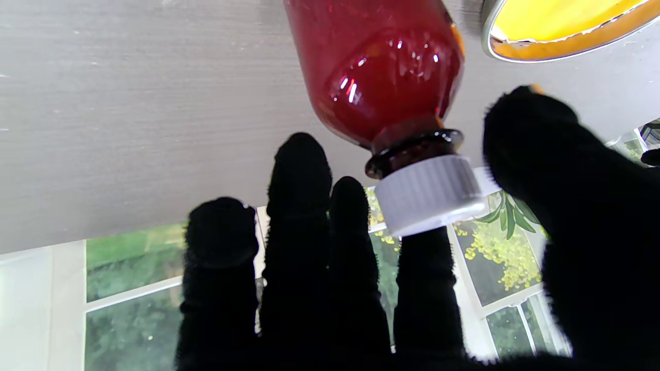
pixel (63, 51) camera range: 0.143 metres
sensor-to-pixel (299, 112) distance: 0.252 metres
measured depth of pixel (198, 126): 0.231 metres
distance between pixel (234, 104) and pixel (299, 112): 0.057 metres
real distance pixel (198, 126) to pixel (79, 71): 0.082 metres
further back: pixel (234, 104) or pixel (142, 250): Pixel (142, 250)
